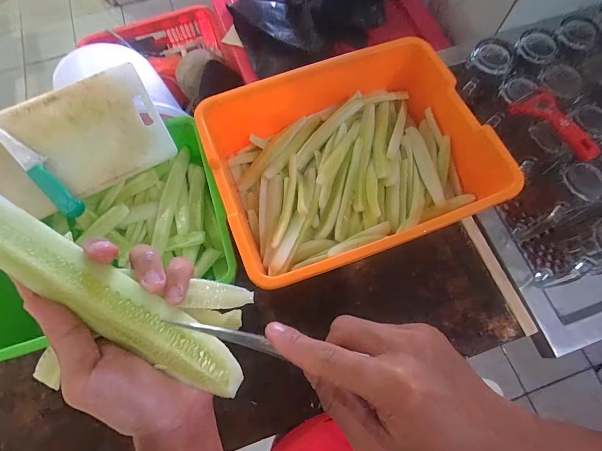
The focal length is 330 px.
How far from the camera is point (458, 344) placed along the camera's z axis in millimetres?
567

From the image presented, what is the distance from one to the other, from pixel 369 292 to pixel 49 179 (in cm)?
55.6

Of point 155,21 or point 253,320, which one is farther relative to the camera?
point 155,21

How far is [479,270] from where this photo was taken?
23.68 inches

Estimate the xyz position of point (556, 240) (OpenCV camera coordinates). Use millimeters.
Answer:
(474, 28, 615)

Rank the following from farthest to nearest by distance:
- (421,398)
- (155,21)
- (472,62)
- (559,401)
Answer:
(559,401)
(155,21)
(472,62)
(421,398)

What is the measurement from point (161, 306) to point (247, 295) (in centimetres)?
6.6

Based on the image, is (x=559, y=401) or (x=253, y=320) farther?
(x=559, y=401)

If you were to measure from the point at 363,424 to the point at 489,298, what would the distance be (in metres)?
0.493

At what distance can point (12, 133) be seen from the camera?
545 millimetres

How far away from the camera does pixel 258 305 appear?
58.3 cm

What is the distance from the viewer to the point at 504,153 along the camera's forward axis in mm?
516

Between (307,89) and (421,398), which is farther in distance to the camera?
(307,89)

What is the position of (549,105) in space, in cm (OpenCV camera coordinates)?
(41.2, -19.9, 54.9)

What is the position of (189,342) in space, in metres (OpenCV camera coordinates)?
(-0.071, 0.075, 0.211)

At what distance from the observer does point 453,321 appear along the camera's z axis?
1.891ft

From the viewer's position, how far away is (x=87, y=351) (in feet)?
0.641

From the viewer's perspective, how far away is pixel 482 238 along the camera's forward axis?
2.052ft

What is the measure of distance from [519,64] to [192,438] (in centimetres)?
76.7

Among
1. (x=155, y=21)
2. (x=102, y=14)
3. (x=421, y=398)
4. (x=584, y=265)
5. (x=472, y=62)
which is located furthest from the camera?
(x=102, y=14)

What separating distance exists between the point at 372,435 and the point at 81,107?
0.652m

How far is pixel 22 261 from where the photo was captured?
7.29 inches

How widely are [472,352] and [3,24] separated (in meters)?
2.717
